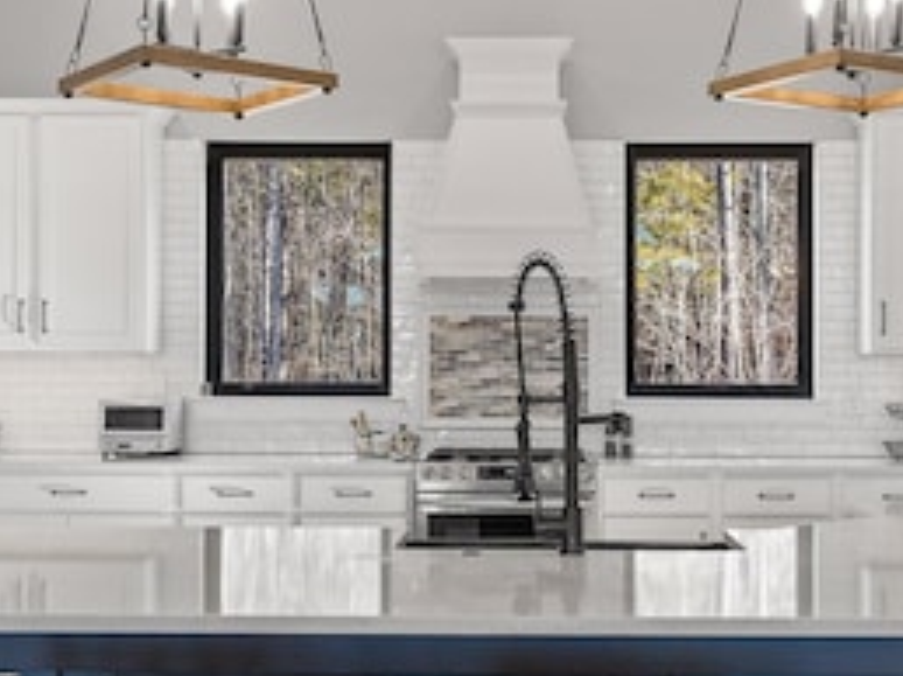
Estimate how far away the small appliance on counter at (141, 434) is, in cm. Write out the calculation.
Edge pixels: (99, 432), (183, 431)
Physical size ≈ 35.0 cm
Apparent size = √((183 − 99)² + (432 − 431)²) = 84 px
Focal length ≈ 1650 px
Depth = focal length × physical size ÷ apparent size = 1650 × 35.0 ÷ 84 = 687.5 cm
